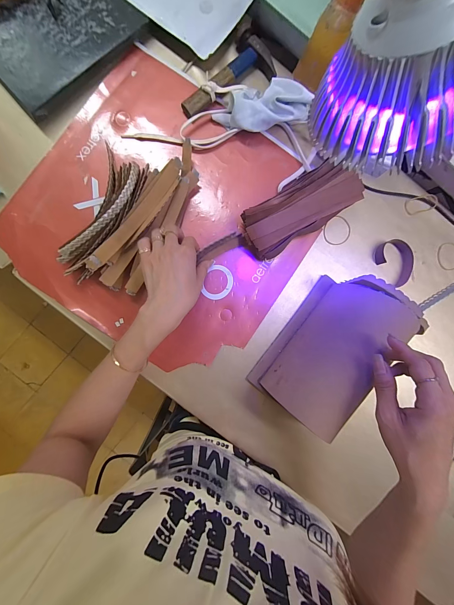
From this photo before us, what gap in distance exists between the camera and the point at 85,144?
404 mm

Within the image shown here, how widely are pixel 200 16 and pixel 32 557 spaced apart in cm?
63.1

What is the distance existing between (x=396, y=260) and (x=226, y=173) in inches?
12.37

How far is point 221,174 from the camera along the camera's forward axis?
41.5cm

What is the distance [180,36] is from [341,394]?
560mm

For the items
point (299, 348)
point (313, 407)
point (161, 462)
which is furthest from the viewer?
point (299, 348)

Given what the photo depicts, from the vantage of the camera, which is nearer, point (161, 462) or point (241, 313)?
point (161, 462)

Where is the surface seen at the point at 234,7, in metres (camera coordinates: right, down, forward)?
(0.012, -0.452, 0.397)

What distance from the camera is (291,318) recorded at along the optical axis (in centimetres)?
41.7

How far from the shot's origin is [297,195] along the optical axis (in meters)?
0.38

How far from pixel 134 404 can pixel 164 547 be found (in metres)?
1.04

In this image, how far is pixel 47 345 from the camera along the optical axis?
1.10m

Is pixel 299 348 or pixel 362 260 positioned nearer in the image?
pixel 299 348

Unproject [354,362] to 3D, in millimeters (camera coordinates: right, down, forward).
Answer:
(152, 71, 308)

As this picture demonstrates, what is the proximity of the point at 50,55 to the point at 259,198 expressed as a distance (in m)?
0.37

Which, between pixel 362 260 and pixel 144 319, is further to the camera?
pixel 362 260

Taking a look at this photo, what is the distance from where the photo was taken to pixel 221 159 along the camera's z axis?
1.361 feet

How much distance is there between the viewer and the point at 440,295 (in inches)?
17.11

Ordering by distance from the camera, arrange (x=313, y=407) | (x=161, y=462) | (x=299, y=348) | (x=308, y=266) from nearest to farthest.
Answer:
(x=161, y=462) < (x=313, y=407) < (x=299, y=348) < (x=308, y=266)

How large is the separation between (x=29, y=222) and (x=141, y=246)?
199 mm

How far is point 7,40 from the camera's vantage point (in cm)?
37.4

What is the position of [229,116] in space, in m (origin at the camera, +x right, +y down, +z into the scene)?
(0.005, -0.285, 0.396)

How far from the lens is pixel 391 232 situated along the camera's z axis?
0.43 m
